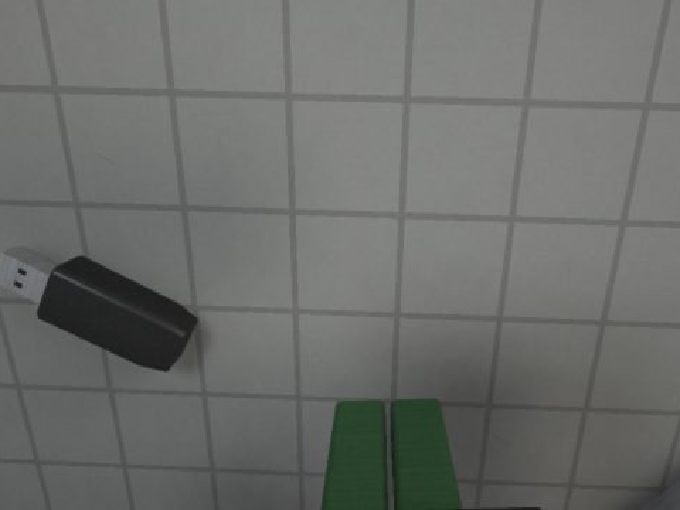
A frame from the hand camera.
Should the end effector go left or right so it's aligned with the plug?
Left
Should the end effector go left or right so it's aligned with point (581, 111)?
Right
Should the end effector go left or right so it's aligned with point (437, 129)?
Right
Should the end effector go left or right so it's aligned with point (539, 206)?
Right
